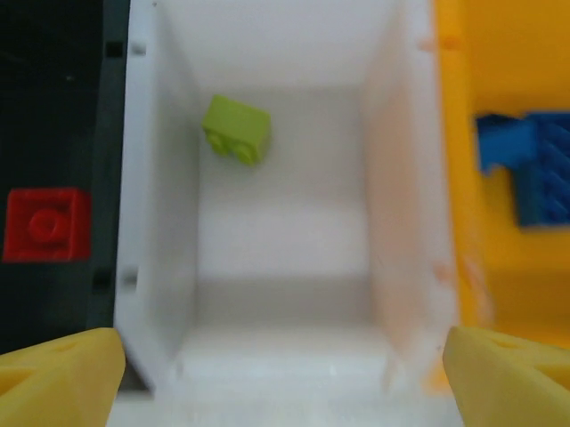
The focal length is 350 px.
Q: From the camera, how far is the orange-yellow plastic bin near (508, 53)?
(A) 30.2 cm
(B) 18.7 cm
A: B
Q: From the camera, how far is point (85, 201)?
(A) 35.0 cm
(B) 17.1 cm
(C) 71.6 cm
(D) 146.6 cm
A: B
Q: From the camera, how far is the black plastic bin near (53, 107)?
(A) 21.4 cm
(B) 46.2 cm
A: A
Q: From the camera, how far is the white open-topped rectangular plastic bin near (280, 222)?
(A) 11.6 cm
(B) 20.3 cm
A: B
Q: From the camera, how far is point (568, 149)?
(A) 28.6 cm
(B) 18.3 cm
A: B
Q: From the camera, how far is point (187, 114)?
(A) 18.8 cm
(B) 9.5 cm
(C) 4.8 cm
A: A
